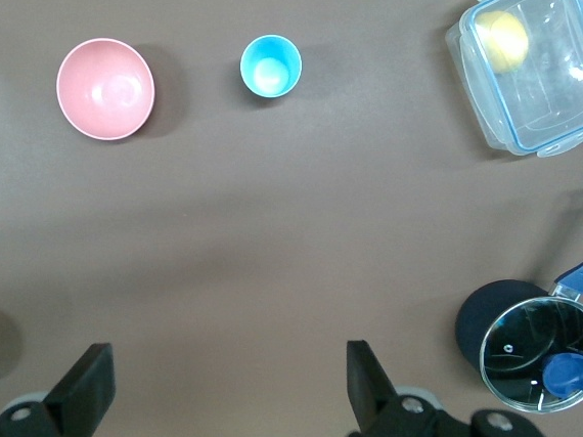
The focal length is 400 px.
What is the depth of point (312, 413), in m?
0.656
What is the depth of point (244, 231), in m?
0.610
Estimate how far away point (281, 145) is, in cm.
58.6
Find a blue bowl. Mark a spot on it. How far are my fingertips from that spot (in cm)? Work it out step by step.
Where the fingertips would meet: pixel (232, 346), depth ≈ 16.4 cm
Blue bowl: pixel (270, 62), depth ≈ 55.9 cm
Ahead = object depth - fingertip depth = 55.9 - 16.4 = 39.5 cm
Right of the fingertips ≈ 2.8 cm
Down from the fingertips ≈ -25.7 cm
Straight-line distance = √(ahead² + right² + down²) = √(39.5² + 2.8² + (-25.7)²) = 47.2 cm
